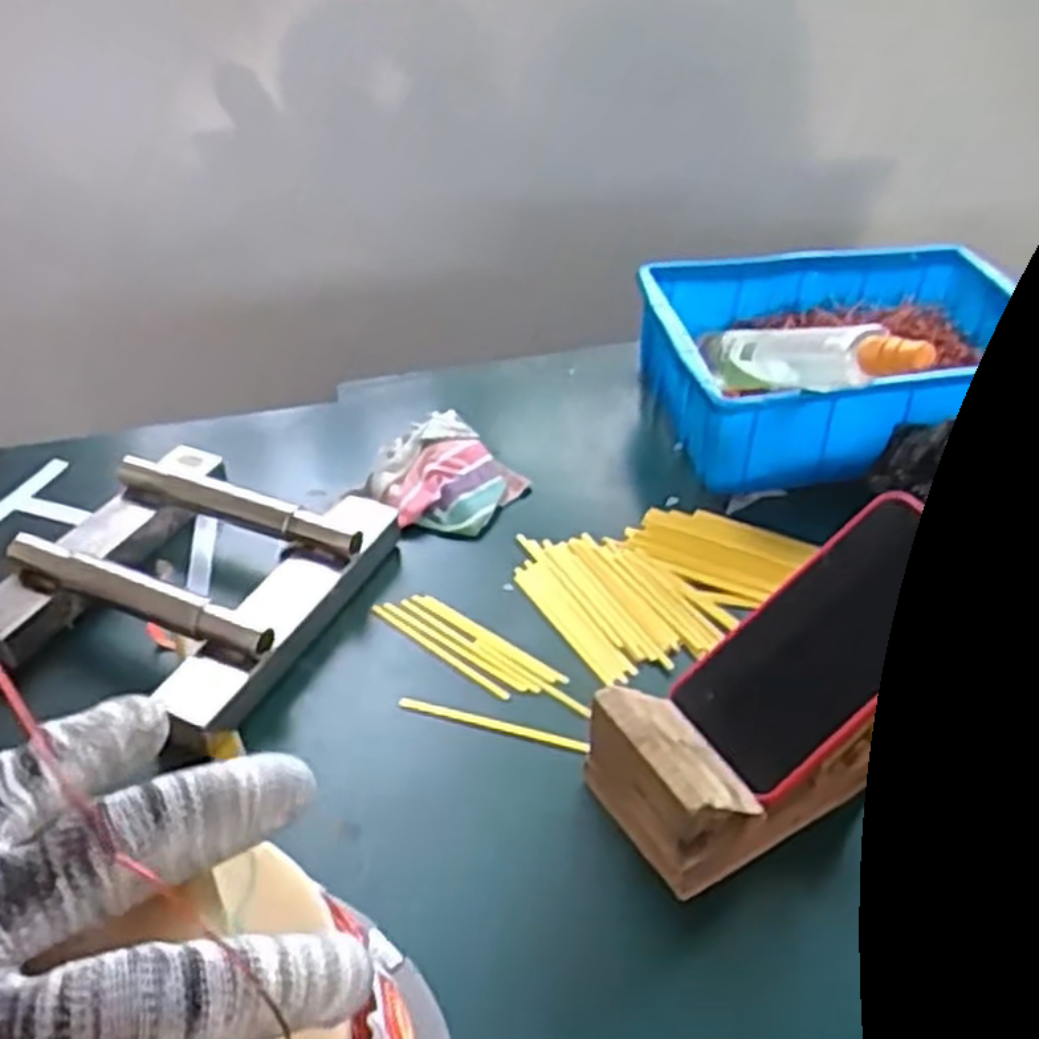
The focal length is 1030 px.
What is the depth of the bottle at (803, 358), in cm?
66.1
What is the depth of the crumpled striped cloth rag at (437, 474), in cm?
71.6
